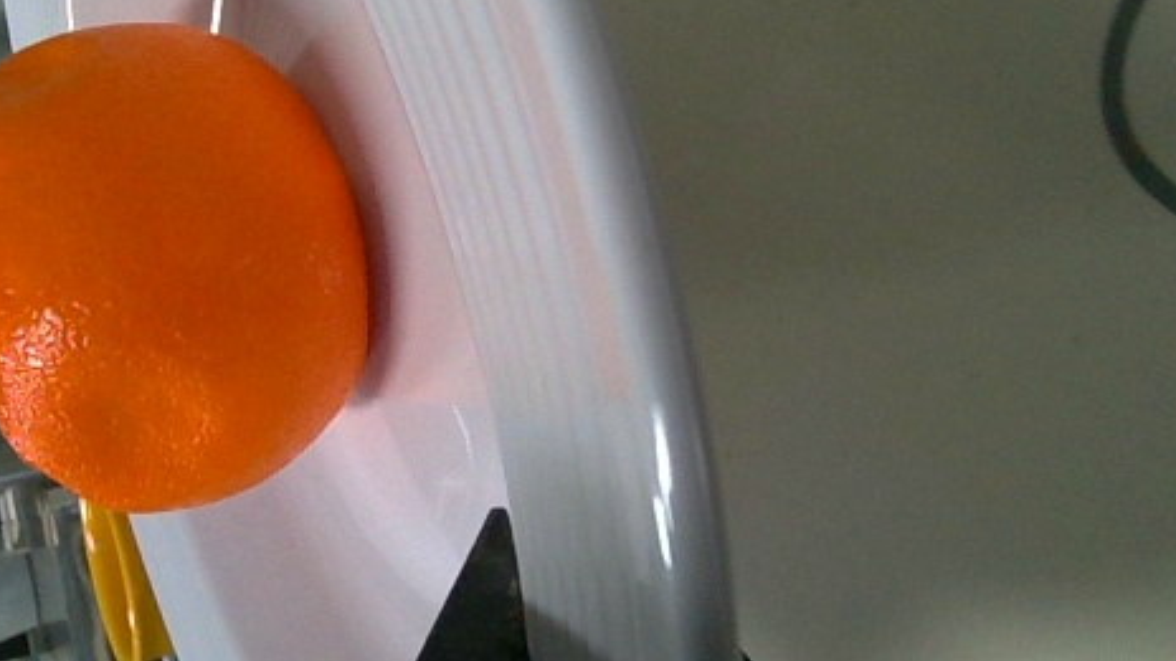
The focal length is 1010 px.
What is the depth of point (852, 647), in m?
0.14
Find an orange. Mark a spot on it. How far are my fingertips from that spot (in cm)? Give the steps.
Where the fingertips would meet: pixel (526, 535), depth ≈ 10.0 cm
Orange: pixel (145, 208), depth ≈ 13.0 cm
Ahead = object depth - fingertip depth = 13.0 - 10.0 = 3.0 cm
Right of the fingertips ≈ -4.7 cm
Down from the fingertips ≈ -3.5 cm
Distance = sqrt(ahead^2 + right^2 + down^2) = sqrt(3.0^2 + (-4.7)^2 + (-3.5)^2) = 6.6 cm
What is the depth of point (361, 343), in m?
0.15
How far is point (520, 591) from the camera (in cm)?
8.1
